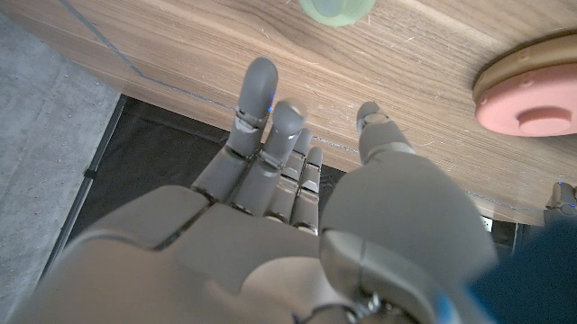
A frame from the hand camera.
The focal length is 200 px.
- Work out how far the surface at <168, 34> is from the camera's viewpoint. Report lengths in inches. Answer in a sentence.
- The z-distance from the camera to the surface at <168, 34> is 11.0 inches.
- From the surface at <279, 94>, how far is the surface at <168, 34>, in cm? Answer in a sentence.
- The distance separating the surface at <279, 94> and the surface at <168, 34> is roughly 17.2 centimetres.
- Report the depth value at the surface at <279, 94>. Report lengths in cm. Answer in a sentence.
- Relative to the camera, the surface at <279, 94> sits at a depth of 34.4 centimetres.
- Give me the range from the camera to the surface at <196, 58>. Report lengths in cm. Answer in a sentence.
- From the viewpoint of this photo, the surface at <196, 58> is 31.5 centimetres away.
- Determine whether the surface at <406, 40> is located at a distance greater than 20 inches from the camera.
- no
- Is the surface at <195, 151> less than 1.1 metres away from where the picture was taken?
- yes
